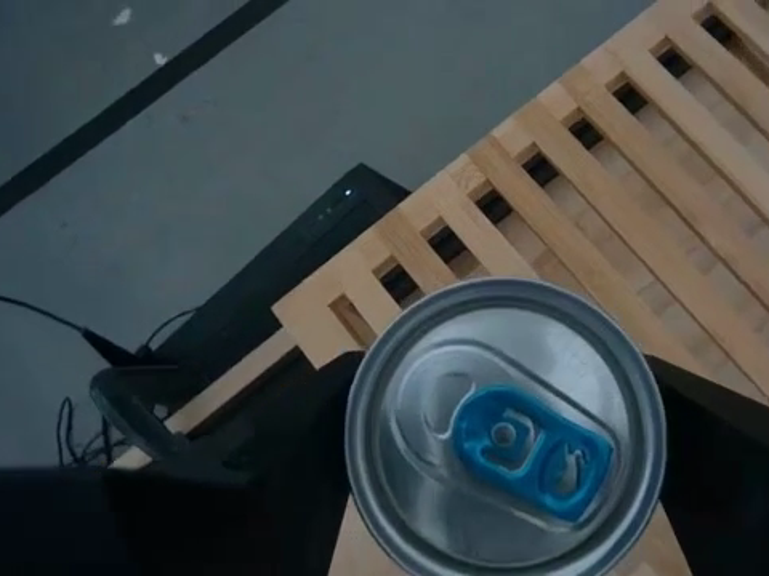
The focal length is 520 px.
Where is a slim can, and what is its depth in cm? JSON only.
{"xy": [508, 426], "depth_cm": 8.2}
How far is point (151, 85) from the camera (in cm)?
133.9
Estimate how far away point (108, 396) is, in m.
0.344
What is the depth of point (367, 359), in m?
0.086
